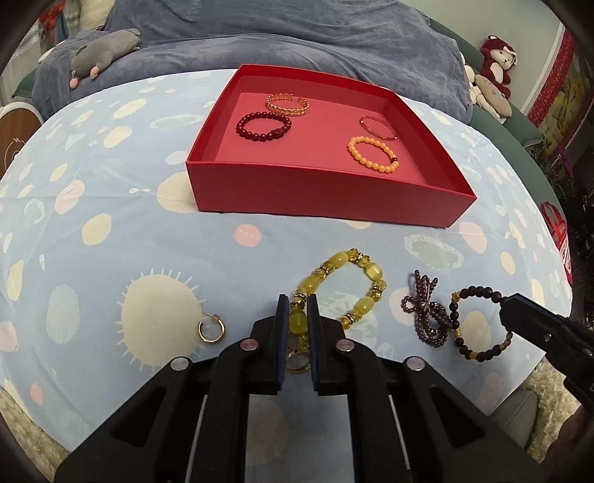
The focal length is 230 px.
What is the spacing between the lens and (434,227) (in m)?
0.20

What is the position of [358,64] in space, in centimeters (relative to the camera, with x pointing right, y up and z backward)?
(25.5, 73.6, -71.6)

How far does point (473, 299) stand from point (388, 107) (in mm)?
307

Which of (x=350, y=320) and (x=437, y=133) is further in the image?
(x=437, y=133)

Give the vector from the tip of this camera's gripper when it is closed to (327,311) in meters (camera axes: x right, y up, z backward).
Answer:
(0.020, -0.010, -0.012)

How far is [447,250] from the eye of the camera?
189 millimetres

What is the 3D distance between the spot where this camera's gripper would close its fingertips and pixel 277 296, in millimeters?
17

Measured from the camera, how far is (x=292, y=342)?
127 mm

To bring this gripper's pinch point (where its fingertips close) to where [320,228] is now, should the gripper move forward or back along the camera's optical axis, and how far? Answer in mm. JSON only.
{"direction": "forward", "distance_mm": 45}

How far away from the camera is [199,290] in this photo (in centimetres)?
13.5

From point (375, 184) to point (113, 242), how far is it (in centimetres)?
20.3

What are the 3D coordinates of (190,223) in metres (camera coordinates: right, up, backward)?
(-0.080, 0.014, -0.158)

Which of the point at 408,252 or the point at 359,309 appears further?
the point at 408,252

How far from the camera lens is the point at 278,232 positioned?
0.549 feet

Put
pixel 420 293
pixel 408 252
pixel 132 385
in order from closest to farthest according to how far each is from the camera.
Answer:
pixel 132 385 → pixel 420 293 → pixel 408 252

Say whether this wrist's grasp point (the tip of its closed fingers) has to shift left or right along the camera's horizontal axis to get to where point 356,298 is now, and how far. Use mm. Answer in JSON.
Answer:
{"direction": "right", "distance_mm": 41}

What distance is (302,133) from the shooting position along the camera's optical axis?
0.796 ft

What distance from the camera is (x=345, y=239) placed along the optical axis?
17.4cm

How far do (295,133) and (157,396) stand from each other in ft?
0.85

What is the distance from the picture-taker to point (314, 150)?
0.748ft

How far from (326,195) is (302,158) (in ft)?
0.26

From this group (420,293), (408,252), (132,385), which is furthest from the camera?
(408,252)

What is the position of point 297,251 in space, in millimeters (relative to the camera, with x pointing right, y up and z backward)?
(0, -7, -162)

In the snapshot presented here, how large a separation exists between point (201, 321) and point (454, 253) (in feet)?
0.75

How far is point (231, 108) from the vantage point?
0.767 ft

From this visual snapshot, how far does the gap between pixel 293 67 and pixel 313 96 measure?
556 mm
